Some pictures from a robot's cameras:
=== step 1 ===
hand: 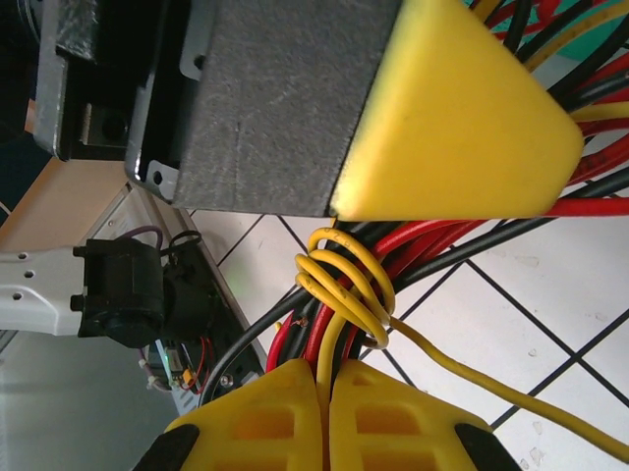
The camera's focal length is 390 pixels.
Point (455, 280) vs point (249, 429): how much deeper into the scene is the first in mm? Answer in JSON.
{"value_mm": 241}
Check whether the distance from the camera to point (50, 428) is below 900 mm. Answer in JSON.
{"value": true}
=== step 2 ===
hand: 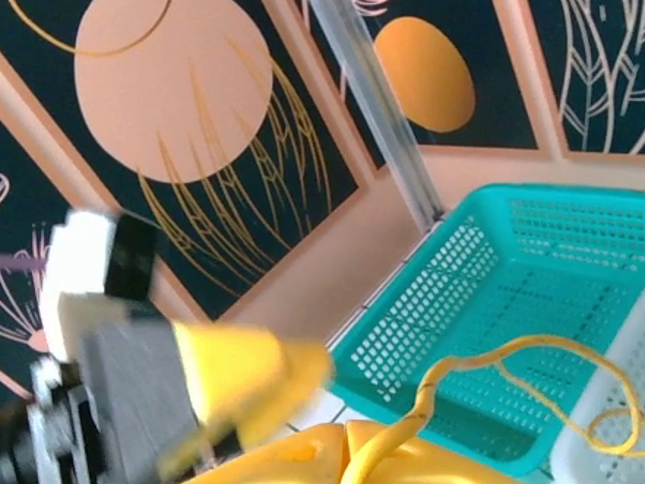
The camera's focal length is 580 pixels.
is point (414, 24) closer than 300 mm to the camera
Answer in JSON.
{"value": false}
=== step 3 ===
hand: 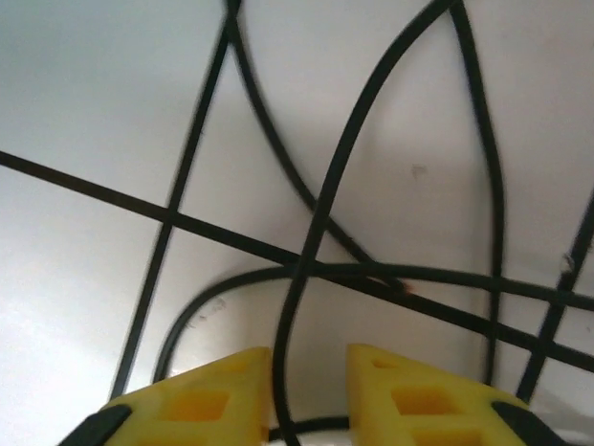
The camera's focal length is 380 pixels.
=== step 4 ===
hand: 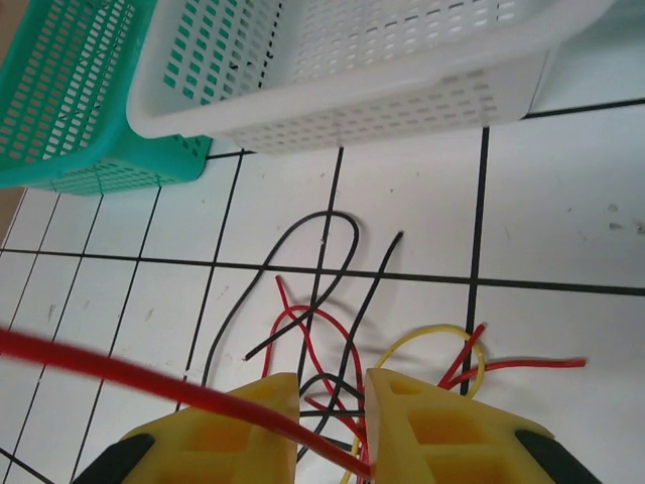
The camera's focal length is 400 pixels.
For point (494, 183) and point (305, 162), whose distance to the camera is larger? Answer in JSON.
{"value": "point (305, 162)"}
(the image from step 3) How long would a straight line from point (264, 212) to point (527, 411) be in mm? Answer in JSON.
{"value_mm": 68}
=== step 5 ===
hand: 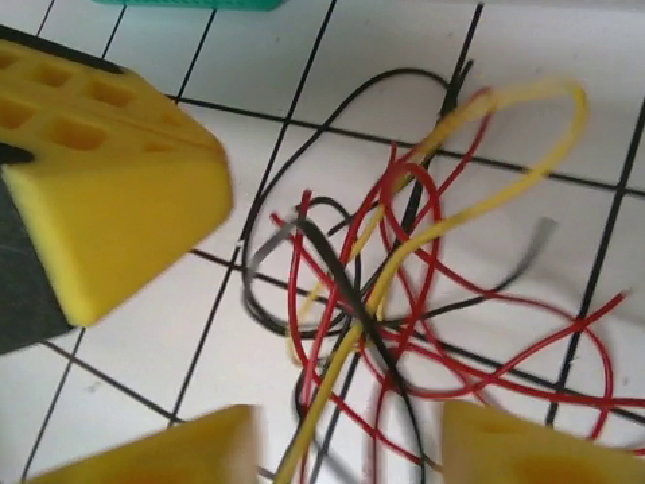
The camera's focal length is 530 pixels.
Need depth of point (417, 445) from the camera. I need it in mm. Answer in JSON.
{"value_mm": 265}
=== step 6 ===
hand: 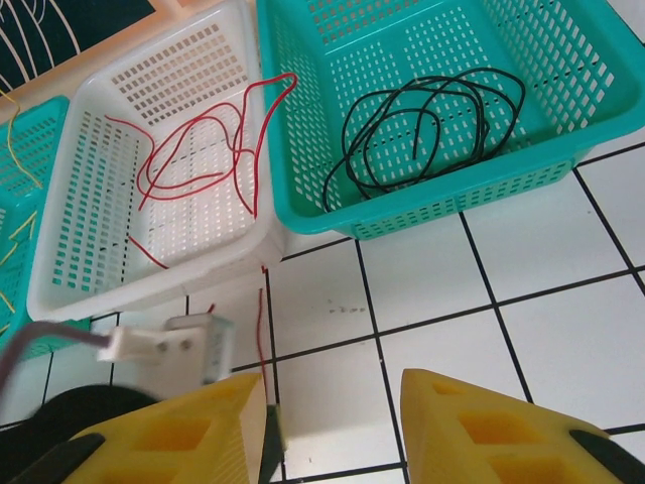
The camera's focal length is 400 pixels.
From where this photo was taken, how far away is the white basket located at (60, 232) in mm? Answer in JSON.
{"value_mm": 419}
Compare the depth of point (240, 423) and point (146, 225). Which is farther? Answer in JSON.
{"value": "point (146, 225)"}
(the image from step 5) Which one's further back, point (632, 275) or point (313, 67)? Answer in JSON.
{"value": "point (313, 67)"}
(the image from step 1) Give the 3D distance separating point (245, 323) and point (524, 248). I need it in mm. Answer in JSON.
{"value_mm": 276}
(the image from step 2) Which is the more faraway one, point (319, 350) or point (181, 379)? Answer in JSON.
{"value": "point (319, 350)"}
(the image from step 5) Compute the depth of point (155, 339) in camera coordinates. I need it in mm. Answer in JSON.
{"value_mm": 349}
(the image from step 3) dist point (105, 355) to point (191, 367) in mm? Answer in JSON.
{"value_mm": 25}
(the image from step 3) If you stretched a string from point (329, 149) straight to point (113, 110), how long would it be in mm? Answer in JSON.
{"value_mm": 60}
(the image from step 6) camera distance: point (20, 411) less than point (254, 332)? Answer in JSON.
{"value": false}
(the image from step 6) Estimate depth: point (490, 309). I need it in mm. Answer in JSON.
{"value_mm": 318}
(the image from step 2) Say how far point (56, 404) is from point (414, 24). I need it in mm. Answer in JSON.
{"value_mm": 670}
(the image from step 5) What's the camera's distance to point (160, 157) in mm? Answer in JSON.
{"value_mm": 99}
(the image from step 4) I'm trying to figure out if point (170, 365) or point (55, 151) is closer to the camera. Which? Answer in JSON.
{"value": "point (170, 365)"}
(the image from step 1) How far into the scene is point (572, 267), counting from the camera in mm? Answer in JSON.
{"value_mm": 271}
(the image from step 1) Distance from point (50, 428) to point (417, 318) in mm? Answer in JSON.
{"value_mm": 543}
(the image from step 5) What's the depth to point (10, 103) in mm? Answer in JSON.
{"value_mm": 97}
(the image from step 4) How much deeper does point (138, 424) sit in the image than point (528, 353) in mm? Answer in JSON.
{"value_mm": 114}
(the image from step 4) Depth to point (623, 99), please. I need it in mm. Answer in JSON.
{"value_mm": 206}
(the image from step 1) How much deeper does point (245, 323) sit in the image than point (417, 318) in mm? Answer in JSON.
{"value_mm": 97}
